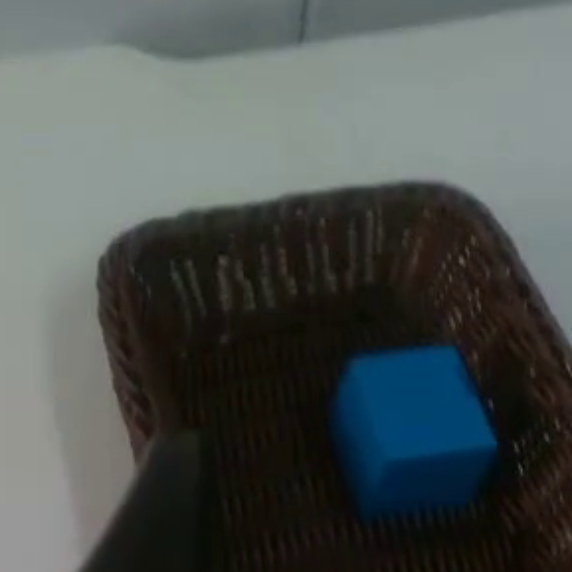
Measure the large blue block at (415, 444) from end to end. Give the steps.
Actual size ~ 7.4 cm
Edge pixels: (400, 349), (428, 517)
Size in the image = sqrt((428 - 400)**2 + (517 - 349)**2) = 170 px
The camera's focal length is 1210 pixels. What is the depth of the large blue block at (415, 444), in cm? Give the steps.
Depth = focal length * actual size / size in the image = 1210 * 7.4 / 170 = 52.7 cm
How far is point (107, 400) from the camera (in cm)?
58.1
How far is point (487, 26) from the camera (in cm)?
79.1
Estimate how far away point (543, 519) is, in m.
0.518
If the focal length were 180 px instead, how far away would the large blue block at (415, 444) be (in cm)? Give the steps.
Depth = focal length * actual size / size in the image = 180 * 7.4 / 170 = 7.8 cm
